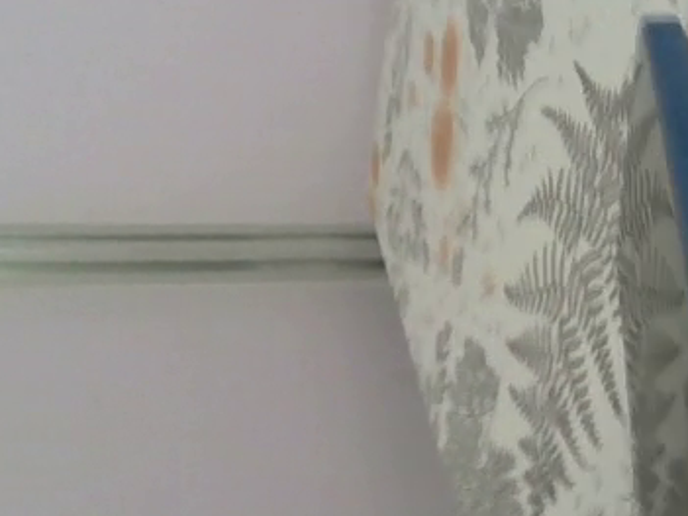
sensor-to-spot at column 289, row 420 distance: 49.8 centimetres
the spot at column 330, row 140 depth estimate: 58.4 centimetres
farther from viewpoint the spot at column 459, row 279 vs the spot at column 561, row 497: the spot at column 459, row 279
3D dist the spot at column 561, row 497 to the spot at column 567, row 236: 8.4 centimetres
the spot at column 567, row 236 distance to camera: 26.4 centimetres
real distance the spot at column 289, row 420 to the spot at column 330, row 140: 19.6 centimetres
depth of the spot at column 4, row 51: 51.9 centimetres
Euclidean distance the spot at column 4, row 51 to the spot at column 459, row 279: 31.5 centimetres
